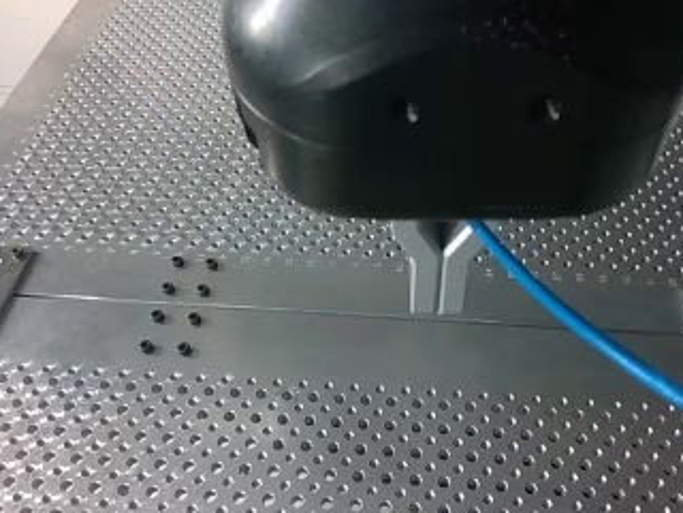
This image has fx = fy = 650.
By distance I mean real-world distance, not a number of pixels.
<question>Quick check: how far is pixel <376, 317> from pixel <481, 402>?</question>
<answer>11.3 cm</answer>
<question>i need the depth for pixel <596, 445></question>
<answer>45.6 cm</answer>
<question>Which of pixel <579, 477> and pixel <669, 236> is the camera farther from?</question>
<answer>pixel <669, 236></answer>
